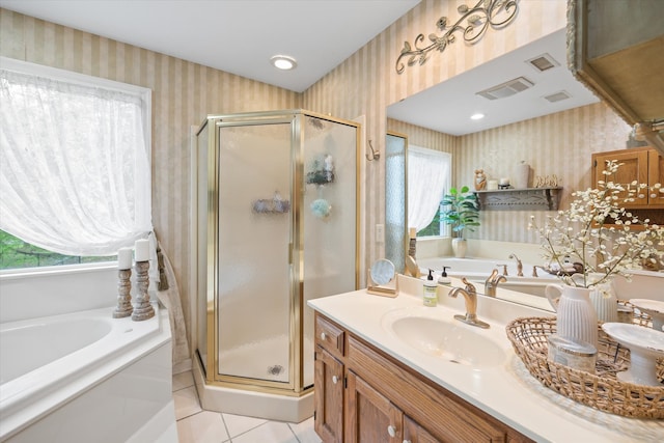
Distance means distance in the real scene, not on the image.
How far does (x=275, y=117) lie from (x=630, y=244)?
71.6 inches

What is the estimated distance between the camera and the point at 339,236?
199 cm

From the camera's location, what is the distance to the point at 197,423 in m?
1.69

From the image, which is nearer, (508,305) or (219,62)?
(508,305)

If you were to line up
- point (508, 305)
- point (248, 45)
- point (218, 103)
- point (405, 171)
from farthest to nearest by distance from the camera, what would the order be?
point (218, 103)
point (248, 45)
point (405, 171)
point (508, 305)

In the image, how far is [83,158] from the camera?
6.14ft

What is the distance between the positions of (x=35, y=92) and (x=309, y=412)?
2.74m

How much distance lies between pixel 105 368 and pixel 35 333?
0.85 m

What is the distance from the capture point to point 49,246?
1.77 m

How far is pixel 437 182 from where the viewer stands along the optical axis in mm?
1497

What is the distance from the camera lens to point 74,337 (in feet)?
5.74

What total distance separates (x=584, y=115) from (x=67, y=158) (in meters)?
2.84

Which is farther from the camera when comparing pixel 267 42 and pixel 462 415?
pixel 267 42

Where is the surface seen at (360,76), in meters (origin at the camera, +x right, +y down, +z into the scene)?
(0.21, -1.07, 1.97)

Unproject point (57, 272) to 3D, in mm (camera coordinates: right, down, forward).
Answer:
(-1858, 344, 1818)

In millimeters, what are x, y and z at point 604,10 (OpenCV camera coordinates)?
(373, -289, 368)

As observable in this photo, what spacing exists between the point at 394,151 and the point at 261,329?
1521mm

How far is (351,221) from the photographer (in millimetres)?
2002

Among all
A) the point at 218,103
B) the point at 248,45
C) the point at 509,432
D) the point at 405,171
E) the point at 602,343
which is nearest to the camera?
the point at 509,432

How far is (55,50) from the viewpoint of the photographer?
1.79 m

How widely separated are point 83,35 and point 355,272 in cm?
253

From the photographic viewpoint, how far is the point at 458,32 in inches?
52.9

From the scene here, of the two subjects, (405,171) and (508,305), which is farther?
(405,171)
